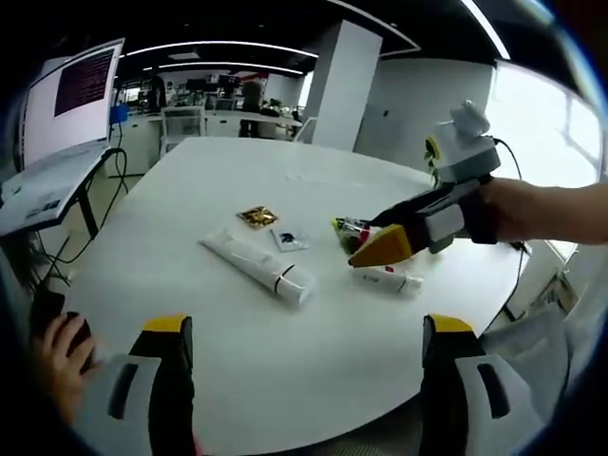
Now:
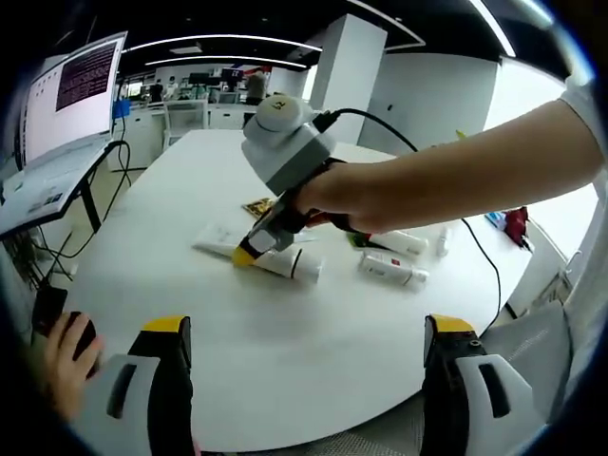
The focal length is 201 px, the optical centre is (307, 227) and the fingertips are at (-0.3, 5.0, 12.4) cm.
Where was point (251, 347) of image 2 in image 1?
[251, 351]
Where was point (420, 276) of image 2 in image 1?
[414, 283]
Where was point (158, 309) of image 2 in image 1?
[158, 311]
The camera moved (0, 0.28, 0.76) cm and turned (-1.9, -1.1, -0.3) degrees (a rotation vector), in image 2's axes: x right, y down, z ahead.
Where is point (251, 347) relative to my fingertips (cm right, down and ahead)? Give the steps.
In image 1: (251, 351)
Lens distortion: too large to triangulate
Depth ≈ 17.5 cm
Right of the camera ≈ -5.8 cm
Down from the camera ≈ 12.3 cm
Offset = (right, down, depth) - fingertips = (-5.8, 12.3, 17.5) - (-0.3, 5.0, 12.4) = (-5.5, 7.3, 5.1) cm
Between the fingers? no
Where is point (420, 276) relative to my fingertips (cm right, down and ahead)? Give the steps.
In image 1: (414, 283)
Lens distortion: too large to triangulate
Depth ≈ 27.8 cm
Right of the camera ≈ 18.0 cm
Down from the camera ≈ 7.9 cm
Offset = (right, down, depth) - fingertips = (18.0, 7.9, 27.8) - (-0.3, 5.0, 12.4) = (18.3, 2.9, 15.4) cm
Between the fingers? no
